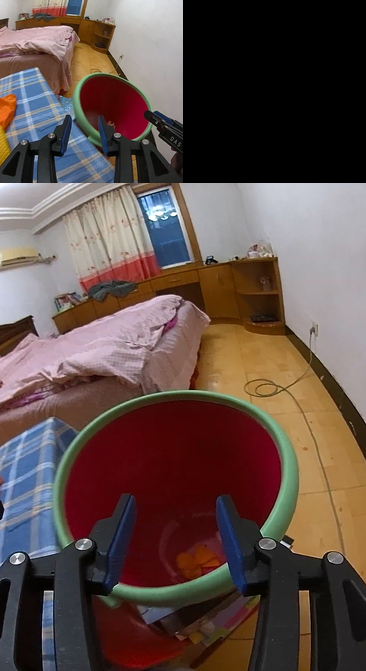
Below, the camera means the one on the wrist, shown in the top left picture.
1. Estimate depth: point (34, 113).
About 7.5 inches
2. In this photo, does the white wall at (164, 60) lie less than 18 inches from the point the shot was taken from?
No
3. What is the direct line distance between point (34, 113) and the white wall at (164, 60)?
About 40.3 inches
